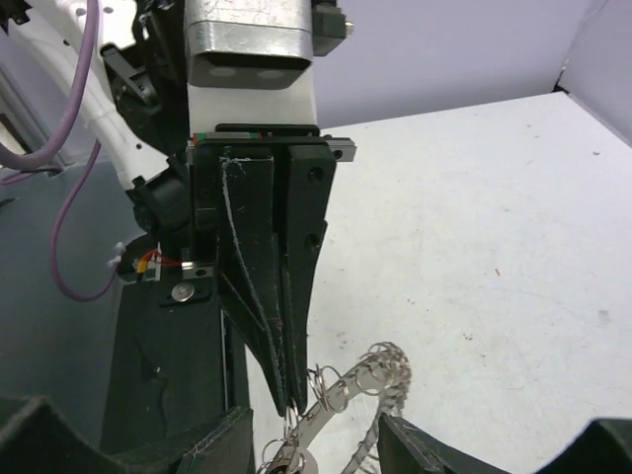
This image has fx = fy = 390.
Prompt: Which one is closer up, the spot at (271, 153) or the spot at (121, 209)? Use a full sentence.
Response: Of the spot at (271, 153) and the spot at (121, 209), the camera is closer to the spot at (271, 153).

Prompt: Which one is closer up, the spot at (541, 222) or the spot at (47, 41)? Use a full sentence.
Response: Of the spot at (541, 222) and the spot at (47, 41), the camera is closer to the spot at (47, 41).

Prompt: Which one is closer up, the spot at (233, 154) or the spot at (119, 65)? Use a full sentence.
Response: Of the spot at (233, 154) and the spot at (119, 65), the camera is closer to the spot at (233, 154).

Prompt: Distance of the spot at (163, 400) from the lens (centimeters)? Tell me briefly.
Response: The spot at (163, 400) is at a depth of 42.5 cm.

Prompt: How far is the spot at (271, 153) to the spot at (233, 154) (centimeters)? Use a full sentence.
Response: The spot at (271, 153) and the spot at (233, 154) sit about 1.5 cm from each other.

